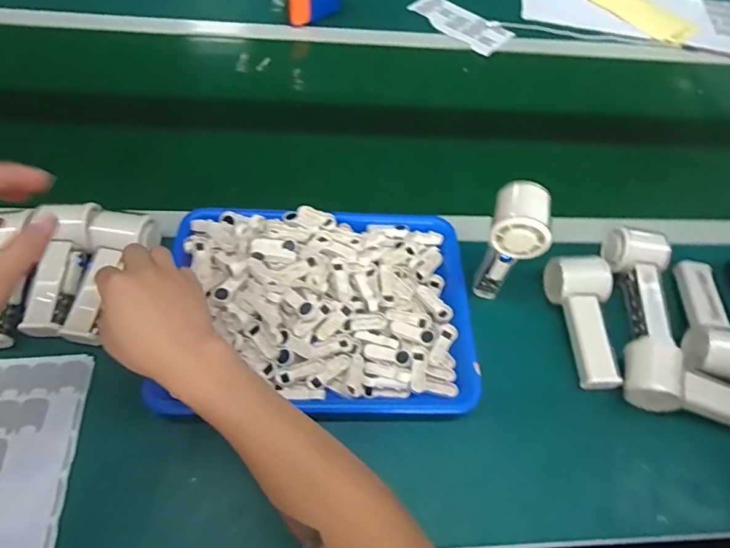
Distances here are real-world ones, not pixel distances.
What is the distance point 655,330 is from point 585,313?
0.082 meters

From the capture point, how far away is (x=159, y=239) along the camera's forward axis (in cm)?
59.1

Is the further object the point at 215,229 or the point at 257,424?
the point at 215,229

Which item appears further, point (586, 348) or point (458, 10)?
point (458, 10)

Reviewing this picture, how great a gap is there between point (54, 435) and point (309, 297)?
278mm

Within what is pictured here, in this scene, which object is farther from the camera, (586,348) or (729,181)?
(729,181)

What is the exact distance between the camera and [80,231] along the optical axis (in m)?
0.537

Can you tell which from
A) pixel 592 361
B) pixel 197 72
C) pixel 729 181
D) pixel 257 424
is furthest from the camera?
pixel 729 181

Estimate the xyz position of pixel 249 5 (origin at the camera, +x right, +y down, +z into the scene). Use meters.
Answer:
(-0.249, -0.579, 1.047)

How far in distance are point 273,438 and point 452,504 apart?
231 mm

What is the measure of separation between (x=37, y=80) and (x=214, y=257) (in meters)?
0.683

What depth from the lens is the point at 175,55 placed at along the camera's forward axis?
0.926 metres

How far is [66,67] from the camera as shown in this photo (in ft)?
3.030

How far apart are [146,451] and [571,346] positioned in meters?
0.462

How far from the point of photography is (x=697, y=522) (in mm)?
460

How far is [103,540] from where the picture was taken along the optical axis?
0.420 meters

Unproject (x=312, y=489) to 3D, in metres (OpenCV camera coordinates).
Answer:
(-0.039, 0.160, 0.361)

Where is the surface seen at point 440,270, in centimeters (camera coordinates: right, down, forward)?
(9.2, -0.4, 59.6)

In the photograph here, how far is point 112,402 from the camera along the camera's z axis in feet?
1.585

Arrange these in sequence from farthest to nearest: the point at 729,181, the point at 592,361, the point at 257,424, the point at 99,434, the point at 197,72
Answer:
1. the point at 729,181
2. the point at 197,72
3. the point at 592,361
4. the point at 99,434
5. the point at 257,424

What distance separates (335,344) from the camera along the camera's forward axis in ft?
1.711

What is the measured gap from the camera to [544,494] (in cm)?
50.9

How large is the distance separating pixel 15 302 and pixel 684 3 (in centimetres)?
130.5
